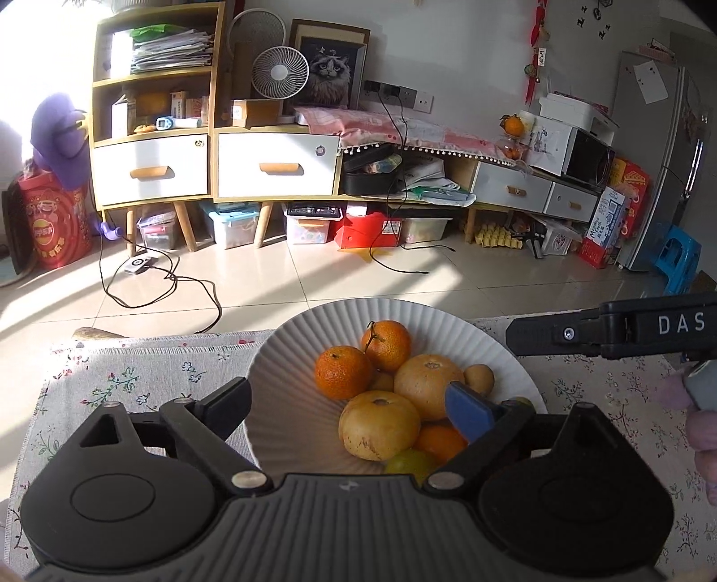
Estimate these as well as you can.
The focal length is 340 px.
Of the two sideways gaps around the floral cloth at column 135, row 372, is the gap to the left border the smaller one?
yes

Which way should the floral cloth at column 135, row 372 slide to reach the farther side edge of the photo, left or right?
right

